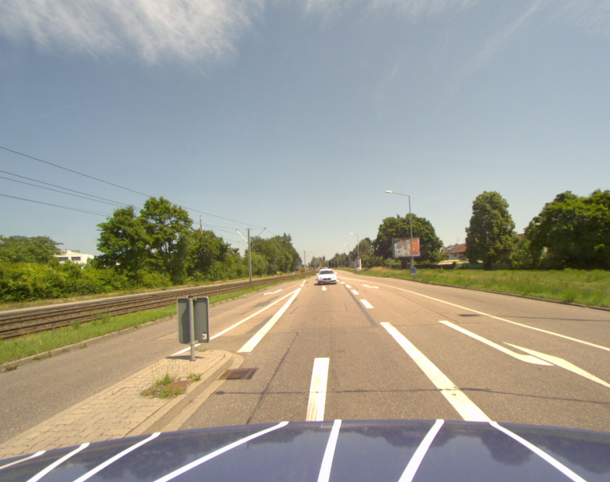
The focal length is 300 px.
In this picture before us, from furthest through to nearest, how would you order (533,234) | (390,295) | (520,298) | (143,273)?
(533,234) → (143,273) → (390,295) → (520,298)

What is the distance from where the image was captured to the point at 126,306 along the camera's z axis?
1960cm

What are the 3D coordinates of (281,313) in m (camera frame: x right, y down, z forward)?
(-0.83, 2.84, 11.70)

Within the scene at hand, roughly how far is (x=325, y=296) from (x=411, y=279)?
17023 mm

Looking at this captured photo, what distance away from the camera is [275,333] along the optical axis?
25.9 ft

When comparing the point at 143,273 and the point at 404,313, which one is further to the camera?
the point at 143,273

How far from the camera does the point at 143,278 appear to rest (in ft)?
120

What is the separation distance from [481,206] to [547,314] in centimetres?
5190

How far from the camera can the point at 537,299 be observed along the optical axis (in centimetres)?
1156

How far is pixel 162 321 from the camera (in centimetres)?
1136

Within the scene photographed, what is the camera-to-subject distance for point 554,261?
45.7 metres

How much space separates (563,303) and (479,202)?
50270 mm

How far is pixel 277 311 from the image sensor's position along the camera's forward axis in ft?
40.6

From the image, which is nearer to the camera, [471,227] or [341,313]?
[341,313]

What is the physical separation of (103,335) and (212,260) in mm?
45127

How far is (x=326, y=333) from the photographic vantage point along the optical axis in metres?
7.53

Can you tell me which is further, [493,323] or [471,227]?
[471,227]

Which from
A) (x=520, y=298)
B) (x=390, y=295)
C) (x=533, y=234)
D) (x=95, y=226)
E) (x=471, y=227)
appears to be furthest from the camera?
(x=471, y=227)

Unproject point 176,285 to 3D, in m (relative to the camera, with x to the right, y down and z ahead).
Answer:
(-16.59, 6.04, 41.82)

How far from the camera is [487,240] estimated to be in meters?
51.6

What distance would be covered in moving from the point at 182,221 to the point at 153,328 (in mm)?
32885

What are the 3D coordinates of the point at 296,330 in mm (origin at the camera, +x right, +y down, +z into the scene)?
(-179, 2481, 8247)

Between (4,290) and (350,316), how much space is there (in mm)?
24753
